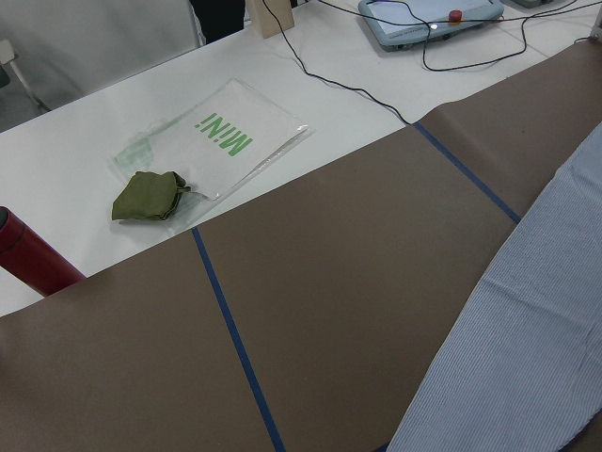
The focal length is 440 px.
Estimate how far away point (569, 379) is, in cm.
46.0
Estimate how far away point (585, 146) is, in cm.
63.5
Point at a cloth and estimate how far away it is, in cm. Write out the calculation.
Position in the image: (151, 195)
Opposite edges: (118, 195), (180, 195)
Span in pixels = 180 − 118 = 62 px
Actual span ≈ 12.2 cm
Distance = focal length × actual span ÷ span in pixels = 440 × 12.2 ÷ 62 = 86.6 cm
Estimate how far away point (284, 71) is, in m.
1.057
